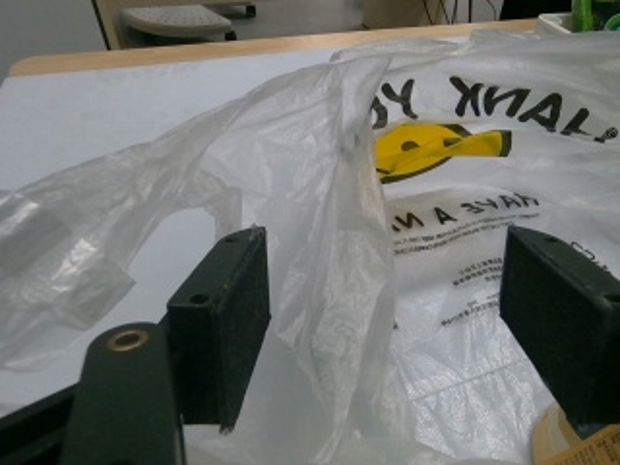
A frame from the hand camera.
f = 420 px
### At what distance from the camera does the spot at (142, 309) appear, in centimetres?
21.8cm.

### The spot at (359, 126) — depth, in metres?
0.184m.

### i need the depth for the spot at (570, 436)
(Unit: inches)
5.8in.

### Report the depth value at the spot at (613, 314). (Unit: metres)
0.064m.

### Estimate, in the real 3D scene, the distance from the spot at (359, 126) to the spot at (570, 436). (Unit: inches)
5.8in.

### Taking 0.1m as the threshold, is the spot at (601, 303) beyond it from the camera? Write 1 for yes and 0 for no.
0

